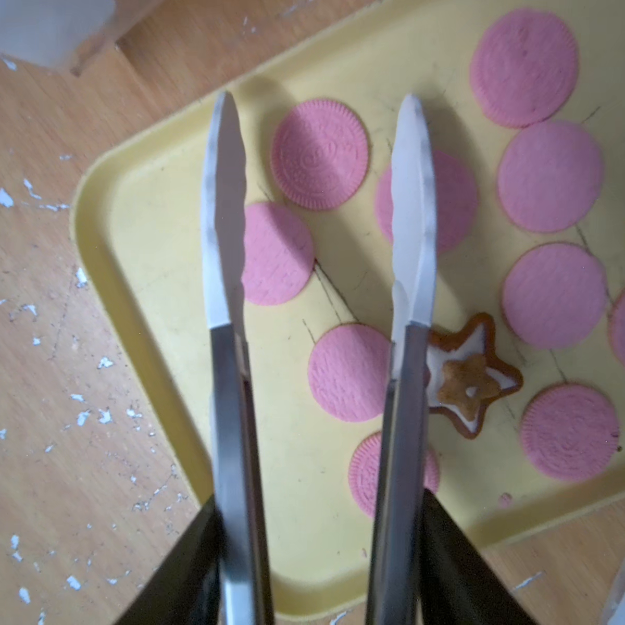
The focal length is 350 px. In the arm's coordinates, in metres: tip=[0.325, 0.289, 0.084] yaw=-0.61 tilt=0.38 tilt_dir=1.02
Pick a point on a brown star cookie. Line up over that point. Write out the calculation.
Brown star cookie: pixel (469, 379)
Spot straight below the gripper: (317, 410)
Gap right in the image: about 0.062 m
Gap up in the image: about 0.019 m
Image right, in the arm's axes = (cos(yaw), sin(yaw)) = (cos(-0.61), sin(-0.61)) = (0.820, -0.573)
Image up, in the arm's axes = (-sin(yaw), cos(yaw)) = (0.573, 0.820)
Move = gap right * image right + gap up * image up = 0.062 * (0.820, -0.573) + 0.019 * (0.573, 0.820) = (0.062, -0.020) m
Target = tip + move = (0.325, 0.289) + (0.062, -0.020) = (0.387, 0.269) m
Length of the move = sqrt(0.062^2 + (-0.020)^2) = 0.065 m
Lined up before the move (within 0.02 m)? 0.065 >= 0.02, so no
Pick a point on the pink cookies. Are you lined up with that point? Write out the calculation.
Pink cookies: pixel (320, 154)
Spot straight below the gripper: (317, 410)
Gap right in the image: about 0.000 m
Gap up in the image: about 0.108 m
Image right, in the arm's axes = (cos(yaw), sin(yaw)) = (cos(-0.61), sin(-0.61)) = (0.820, -0.573)
Image up, in the arm's axes = (-sin(yaw), cos(yaw)) = (0.573, 0.820)
Move = gap right * image right + gap up * image up = 0.000 * (0.820, -0.573) + 0.108 * (0.573, 0.820) = (0.062, 0.089) m
Target = tip + move = (0.325, 0.289) + (0.062, 0.089) = (0.387, 0.378) m
Length of the move = sqrt(0.062^2 + 0.089^2) = 0.108 m
Lined up (within 0.02 m)? 0.108 >= 0.02, so no
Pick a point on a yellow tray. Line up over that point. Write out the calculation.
Yellow tray: pixel (152, 244)
Spot straight below the gripper: (317, 410)
Gap right in the image: about -0.078 m
Gap up in the image: about 0.073 m
Image right, in the arm's axes = (cos(yaw), sin(yaw)) = (cos(-0.61), sin(-0.61)) = (0.820, -0.573)
Image up, in the arm's axes = (-sin(yaw), cos(yaw)) = (0.573, 0.820)
Move = gap right * image right + gap up * image up = -0.078 * (0.820, -0.573) + 0.073 * (0.573, 0.820) = (-0.022, 0.105) m
Target = tip + move = (0.325, 0.289) + (-0.022, 0.105) = (0.303, 0.394) m
Length of the move = sqrt((-0.022)^2 + 0.105^2) = 0.107 m
Lined up before the move (within 0.02 m)? 0.107 >= 0.02, so no
